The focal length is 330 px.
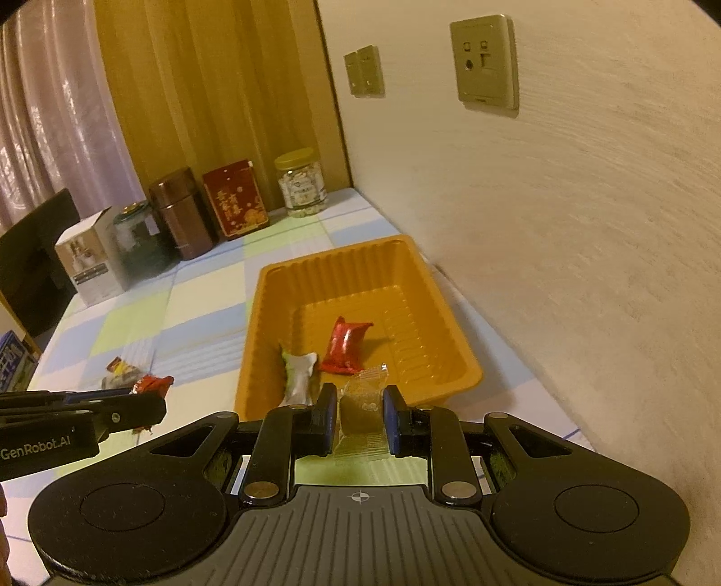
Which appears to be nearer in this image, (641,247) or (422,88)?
(641,247)

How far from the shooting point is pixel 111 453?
33.3 centimetres

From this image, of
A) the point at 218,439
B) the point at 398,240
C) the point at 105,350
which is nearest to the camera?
the point at 218,439

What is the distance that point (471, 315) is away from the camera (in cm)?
41.9

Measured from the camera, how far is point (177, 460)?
62 millimetres

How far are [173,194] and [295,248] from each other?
1.015ft

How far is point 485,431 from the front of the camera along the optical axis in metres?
0.09

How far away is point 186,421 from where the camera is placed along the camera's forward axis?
36.2cm

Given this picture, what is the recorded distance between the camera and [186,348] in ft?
1.55

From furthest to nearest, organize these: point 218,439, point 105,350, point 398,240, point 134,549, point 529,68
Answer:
point 105,350 > point 398,240 > point 529,68 > point 218,439 > point 134,549

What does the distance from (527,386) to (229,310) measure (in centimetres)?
44.8

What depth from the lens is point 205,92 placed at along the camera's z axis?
591 mm

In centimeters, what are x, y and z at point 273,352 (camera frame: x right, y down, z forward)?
(-9.7, 4.6, 37.9)

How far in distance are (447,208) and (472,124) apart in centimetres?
13.7

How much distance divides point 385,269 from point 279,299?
15.4 cm

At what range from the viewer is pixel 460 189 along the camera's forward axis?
14.23 inches

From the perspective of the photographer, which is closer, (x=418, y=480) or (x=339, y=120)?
(x=418, y=480)

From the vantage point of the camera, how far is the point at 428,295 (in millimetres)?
365

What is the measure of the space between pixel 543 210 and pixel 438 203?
8.01 inches

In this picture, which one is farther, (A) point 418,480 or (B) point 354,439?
(A) point 418,480

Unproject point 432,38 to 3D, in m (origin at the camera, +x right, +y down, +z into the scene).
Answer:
(0.080, -0.297, 0.271)

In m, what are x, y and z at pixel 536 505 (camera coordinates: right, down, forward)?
(0.033, 0.036, 0.049)

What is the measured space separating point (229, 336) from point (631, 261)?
1.589 feet
